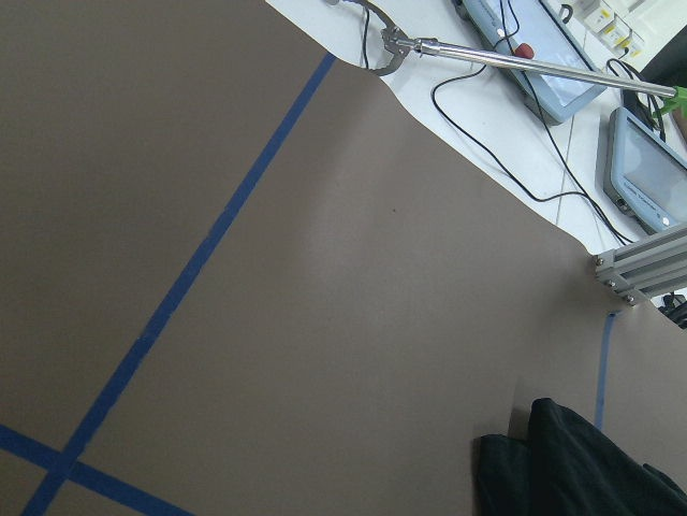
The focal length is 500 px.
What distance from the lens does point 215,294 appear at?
342mm

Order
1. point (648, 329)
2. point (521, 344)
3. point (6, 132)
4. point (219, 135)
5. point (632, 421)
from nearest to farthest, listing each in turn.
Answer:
point (6, 132) < point (219, 135) < point (521, 344) < point (632, 421) < point (648, 329)

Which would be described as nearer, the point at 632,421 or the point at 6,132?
the point at 6,132

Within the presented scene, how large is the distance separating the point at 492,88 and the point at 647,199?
1.101ft

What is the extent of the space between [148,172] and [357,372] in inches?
8.21

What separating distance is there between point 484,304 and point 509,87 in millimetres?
494

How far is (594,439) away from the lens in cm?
44.0

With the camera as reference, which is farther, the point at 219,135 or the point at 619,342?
the point at 619,342

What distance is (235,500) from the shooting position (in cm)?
30.3

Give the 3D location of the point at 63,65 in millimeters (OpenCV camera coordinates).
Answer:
(-195, -137, 347)

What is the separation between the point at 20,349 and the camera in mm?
277

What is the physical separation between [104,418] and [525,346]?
360 millimetres

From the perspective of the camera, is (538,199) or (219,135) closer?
(219,135)

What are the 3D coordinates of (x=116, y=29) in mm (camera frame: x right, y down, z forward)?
(-172, -175, 377)

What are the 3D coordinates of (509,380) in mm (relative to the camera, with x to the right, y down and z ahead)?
(148, 106, 446)

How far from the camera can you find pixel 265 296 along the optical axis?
1.181 ft

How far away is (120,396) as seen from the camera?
293 mm

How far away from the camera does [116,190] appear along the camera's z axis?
0.334m

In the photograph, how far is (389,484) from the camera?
0.355 metres

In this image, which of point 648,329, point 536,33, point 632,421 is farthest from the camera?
point 536,33

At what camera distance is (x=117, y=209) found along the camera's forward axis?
13.02 inches

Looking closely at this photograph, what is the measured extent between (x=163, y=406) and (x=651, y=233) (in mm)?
846

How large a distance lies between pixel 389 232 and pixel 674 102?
844mm
